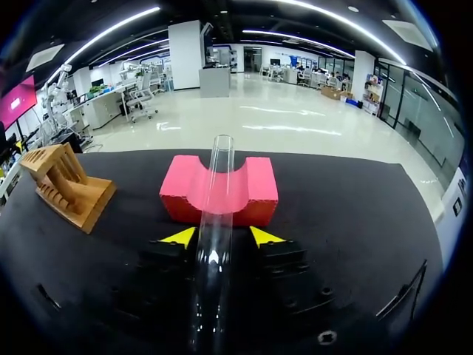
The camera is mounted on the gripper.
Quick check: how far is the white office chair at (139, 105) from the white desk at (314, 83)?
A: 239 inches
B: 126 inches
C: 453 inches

A

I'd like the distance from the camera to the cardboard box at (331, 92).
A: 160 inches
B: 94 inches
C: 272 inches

A

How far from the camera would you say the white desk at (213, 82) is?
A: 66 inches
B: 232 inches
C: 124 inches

C

